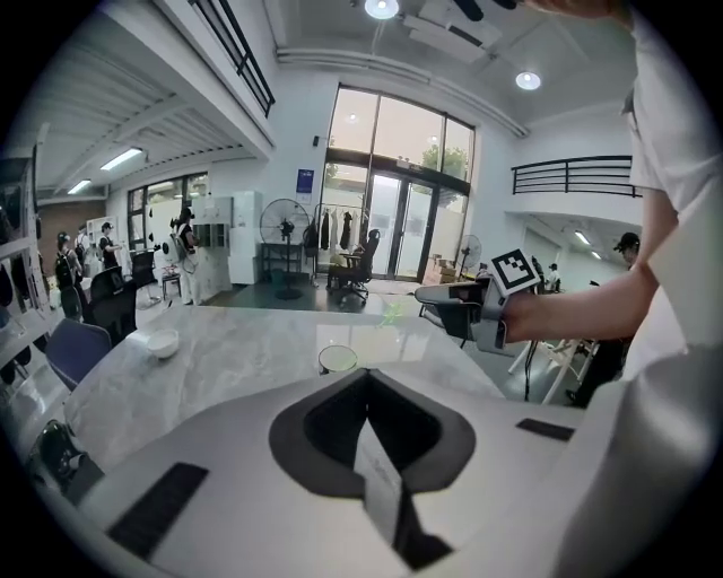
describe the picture A fisheye wrist view over a pale table with a white bowl and a clear glass-like item on it, in a large white room with people, chairs, standing fans and tall glass doors, and someone's arm reaching in at right.
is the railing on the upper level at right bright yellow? No, that railing is black.
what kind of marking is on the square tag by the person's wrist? It has a black and white blocky pattern, like a fiducial marker.
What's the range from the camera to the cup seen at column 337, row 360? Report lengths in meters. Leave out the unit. 0.33
